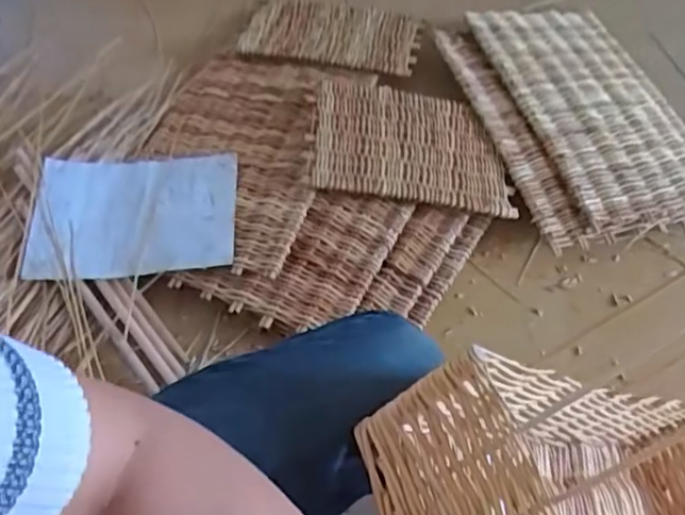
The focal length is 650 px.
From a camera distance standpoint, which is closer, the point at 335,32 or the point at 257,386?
the point at 257,386

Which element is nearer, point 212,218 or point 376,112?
point 212,218

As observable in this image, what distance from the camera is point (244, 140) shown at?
3.599 ft

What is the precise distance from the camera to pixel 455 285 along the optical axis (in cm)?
102.2

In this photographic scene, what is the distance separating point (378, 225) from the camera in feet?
3.304

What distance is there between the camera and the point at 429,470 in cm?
49.1

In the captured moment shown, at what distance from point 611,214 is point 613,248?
5.4cm

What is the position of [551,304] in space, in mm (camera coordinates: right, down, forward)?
(324, 73, 1012)

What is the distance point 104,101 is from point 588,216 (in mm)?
856

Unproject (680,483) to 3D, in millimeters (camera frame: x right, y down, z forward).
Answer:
(428, 287, 828)

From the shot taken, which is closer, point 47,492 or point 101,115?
point 47,492

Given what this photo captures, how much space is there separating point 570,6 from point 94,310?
43.37 inches

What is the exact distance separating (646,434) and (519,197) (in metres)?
0.402

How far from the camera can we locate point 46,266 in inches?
37.65

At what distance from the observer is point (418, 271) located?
988 millimetres

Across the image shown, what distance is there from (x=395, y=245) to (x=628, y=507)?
18.31 inches

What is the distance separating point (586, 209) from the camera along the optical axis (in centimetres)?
102.9

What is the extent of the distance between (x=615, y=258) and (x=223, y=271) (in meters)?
0.610

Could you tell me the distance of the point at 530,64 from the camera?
119.1cm

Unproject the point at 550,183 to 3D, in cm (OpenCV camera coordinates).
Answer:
(33.4, -11.9, 104.9)

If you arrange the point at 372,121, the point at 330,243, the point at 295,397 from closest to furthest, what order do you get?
the point at 295,397
the point at 330,243
the point at 372,121

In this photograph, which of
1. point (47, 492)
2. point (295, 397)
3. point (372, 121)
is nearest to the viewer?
point (47, 492)

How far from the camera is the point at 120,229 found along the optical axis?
1.006 metres
